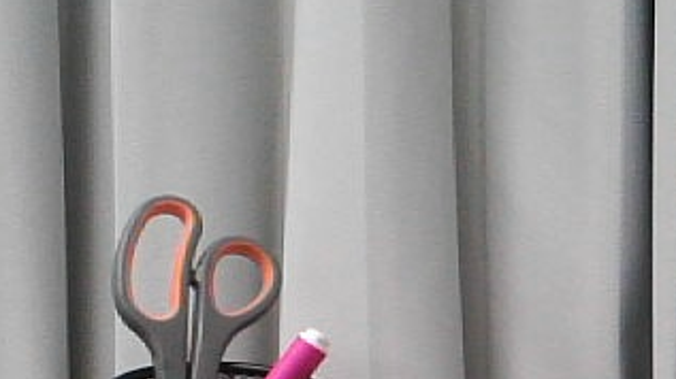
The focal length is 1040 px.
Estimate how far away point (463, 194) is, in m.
0.655
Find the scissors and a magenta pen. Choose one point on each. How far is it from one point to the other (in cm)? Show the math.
Scissors: pixel (186, 337), depth: about 48.0 cm
Magenta pen: pixel (295, 367), depth: about 46.3 cm
Gap in the image plane: about 5.4 cm
Depth gap = 48.0 - 46.3 = 1.7 cm
Total distance = sqrt(gap in the image plane^2 + depth gap^2) = sqrt(5.4^2 + 1.7^2) = 5.7 cm
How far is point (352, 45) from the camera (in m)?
0.627
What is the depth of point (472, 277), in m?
0.668
